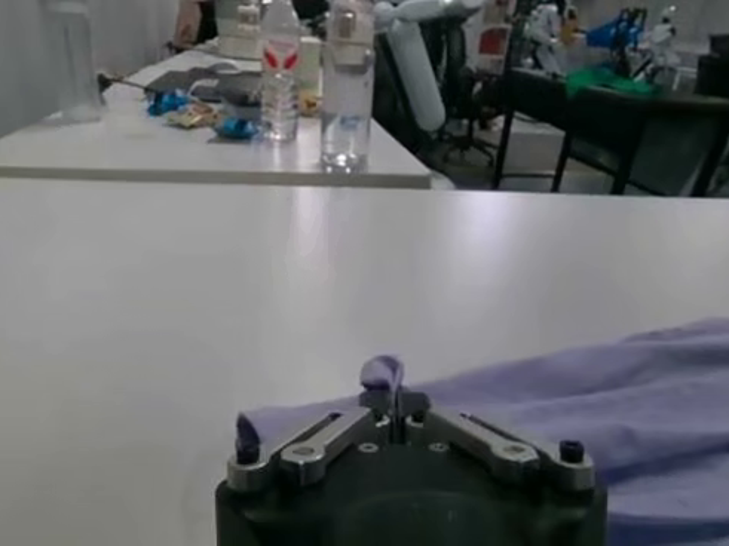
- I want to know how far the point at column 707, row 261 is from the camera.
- The point at column 707, row 261 sits about 18.9 in away.
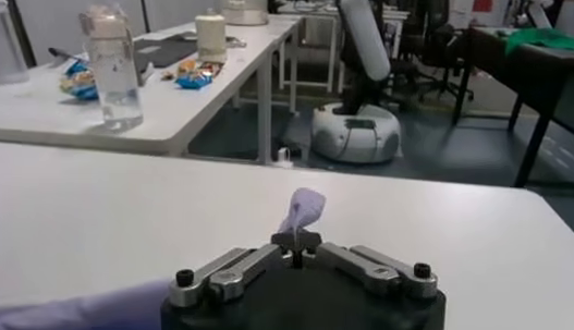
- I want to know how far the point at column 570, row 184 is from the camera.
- The point at column 570, row 184 sits about 75.9 in away.
